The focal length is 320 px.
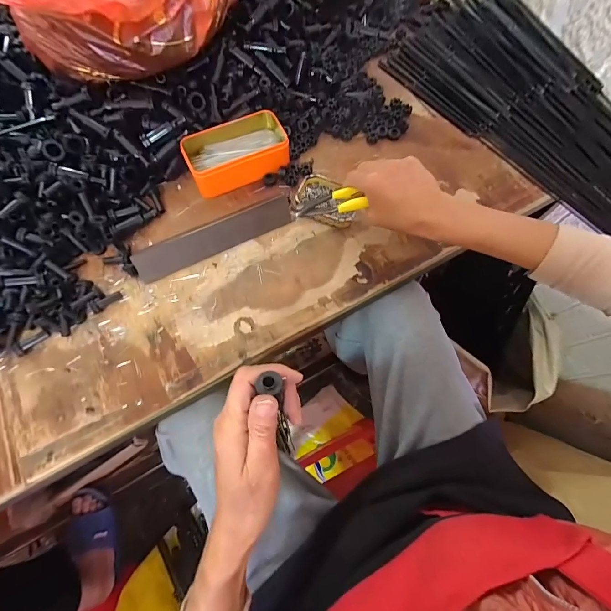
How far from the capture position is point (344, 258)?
1.465ft

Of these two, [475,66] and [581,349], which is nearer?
[475,66]

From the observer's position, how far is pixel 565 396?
81.2 cm

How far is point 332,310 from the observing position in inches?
16.46

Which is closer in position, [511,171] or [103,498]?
[511,171]

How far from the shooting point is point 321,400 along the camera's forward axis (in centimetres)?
106.1

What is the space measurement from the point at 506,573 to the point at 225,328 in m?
0.338

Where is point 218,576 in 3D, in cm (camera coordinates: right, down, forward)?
(-6.6, 20.4, 24.5)

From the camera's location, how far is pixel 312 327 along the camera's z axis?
0.416m

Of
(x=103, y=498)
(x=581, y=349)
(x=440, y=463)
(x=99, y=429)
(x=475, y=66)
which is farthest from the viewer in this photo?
(x=103, y=498)

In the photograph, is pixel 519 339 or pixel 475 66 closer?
pixel 475 66

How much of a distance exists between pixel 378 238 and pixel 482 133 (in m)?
0.254

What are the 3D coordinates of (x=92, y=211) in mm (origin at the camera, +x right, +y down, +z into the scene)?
(-279, -123, 426)

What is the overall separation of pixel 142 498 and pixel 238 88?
43.93 inches

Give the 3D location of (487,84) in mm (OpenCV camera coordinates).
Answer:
(287, -349, 512)

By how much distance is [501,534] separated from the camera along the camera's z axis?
0.803 ft

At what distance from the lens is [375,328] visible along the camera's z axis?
0.494m

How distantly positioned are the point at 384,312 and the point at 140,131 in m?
0.423

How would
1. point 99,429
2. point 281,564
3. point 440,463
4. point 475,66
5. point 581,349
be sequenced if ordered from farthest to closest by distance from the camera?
point 581,349
point 475,66
point 440,463
point 281,564
point 99,429

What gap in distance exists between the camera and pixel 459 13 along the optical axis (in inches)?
21.62

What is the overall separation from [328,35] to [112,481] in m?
1.128

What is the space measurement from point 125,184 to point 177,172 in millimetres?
73

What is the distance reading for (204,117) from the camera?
1.532 feet
